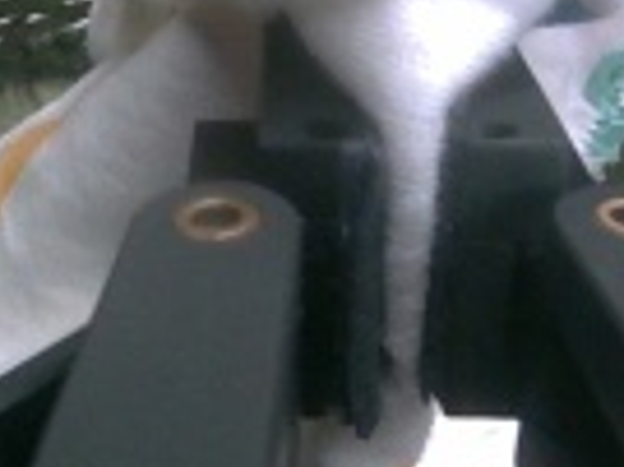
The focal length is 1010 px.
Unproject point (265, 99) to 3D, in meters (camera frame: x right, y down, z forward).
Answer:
(-0.004, -0.012, 0.092)

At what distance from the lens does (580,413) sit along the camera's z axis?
0.08 metres

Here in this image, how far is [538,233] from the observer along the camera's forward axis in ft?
0.28

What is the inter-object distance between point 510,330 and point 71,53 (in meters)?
0.23

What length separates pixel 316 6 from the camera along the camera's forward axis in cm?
9.6

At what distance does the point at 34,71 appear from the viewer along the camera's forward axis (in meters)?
0.29

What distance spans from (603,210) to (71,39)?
240mm

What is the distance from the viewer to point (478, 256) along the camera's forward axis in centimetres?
8.9

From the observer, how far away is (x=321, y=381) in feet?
0.30

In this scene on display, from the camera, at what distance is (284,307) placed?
0.07 meters

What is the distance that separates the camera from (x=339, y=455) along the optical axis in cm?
9.8

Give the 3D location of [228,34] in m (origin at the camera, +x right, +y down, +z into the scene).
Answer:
(-0.009, -0.022, 0.108)

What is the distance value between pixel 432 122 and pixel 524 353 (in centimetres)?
2.2

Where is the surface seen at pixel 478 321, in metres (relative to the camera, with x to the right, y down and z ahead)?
(0.015, 0.008, 0.091)

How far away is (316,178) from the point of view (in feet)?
0.28
